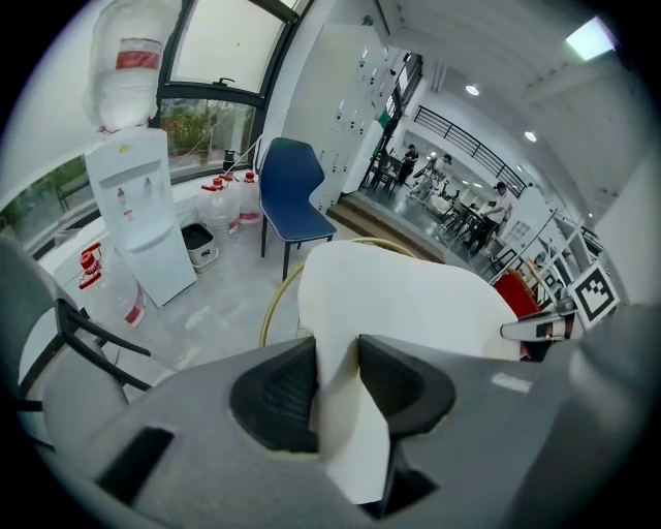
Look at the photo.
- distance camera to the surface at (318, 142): 100 centimeters
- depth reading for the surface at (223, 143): 96 centimeters
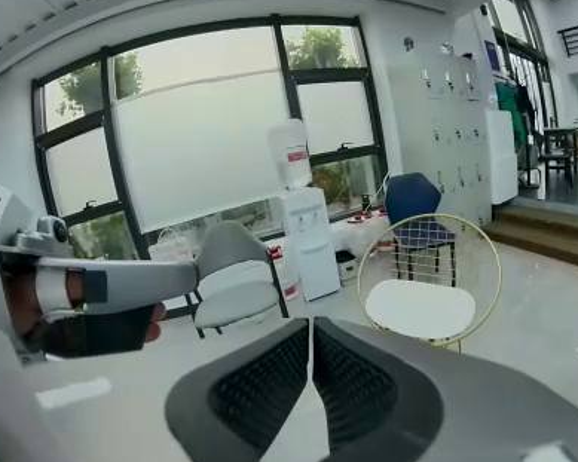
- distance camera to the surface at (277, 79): 180 centimeters
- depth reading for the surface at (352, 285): 175 centimeters
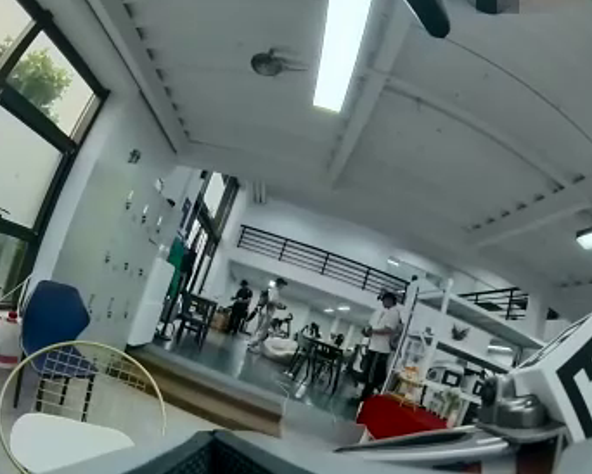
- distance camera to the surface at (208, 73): 213 centimeters
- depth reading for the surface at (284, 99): 231 centimeters
